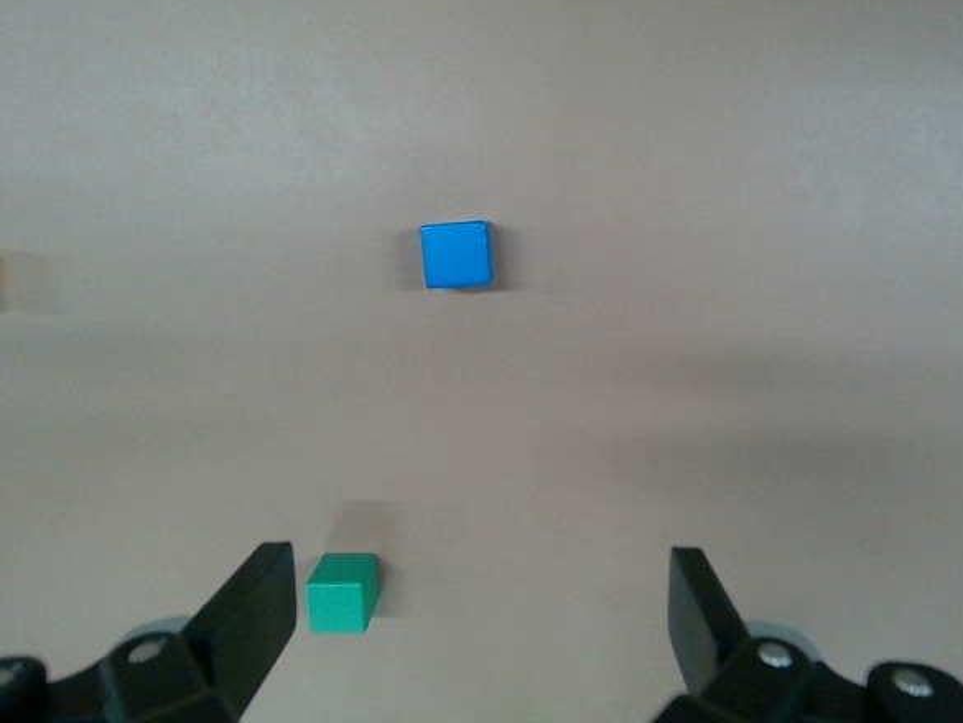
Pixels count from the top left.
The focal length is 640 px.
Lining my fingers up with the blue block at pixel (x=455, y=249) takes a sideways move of four centimetres left.
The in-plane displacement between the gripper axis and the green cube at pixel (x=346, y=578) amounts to fifteen centimetres left and twenty centimetres down.
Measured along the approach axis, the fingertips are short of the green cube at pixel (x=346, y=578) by thirty-seven centimetres.
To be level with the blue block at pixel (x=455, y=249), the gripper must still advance thirty-four centimetres.
